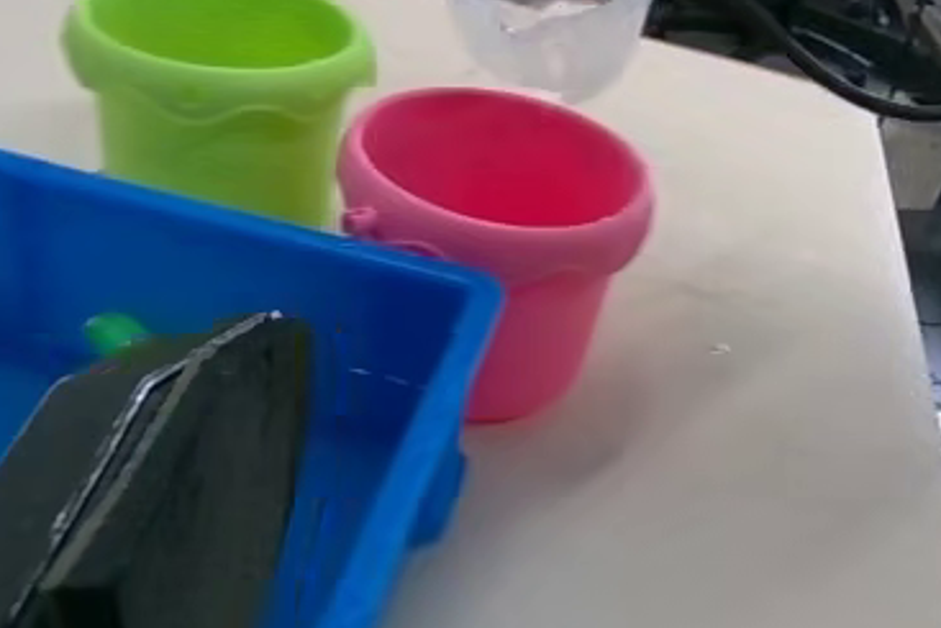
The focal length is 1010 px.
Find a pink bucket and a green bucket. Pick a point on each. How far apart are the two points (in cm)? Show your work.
Pink bucket: at (501, 183), depth ≈ 39.6 cm
Green bucket: at (221, 75), depth ≈ 34.4 cm
Difference in the image plane ≈ 9.5 cm
Depth difference = 39.6 − 34.4 = 5.2 cm
Total distance = √(difference in the image plane² + depth difference²) = √(9.5² + 5.2²) = 10.8 cm
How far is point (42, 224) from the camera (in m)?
0.304
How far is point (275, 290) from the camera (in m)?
0.308
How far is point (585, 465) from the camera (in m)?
0.360
